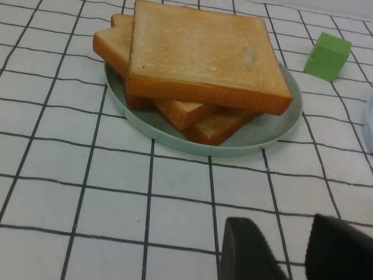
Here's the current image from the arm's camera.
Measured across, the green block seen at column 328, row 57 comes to 0.036 m.
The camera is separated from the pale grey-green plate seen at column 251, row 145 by 0.301 m.
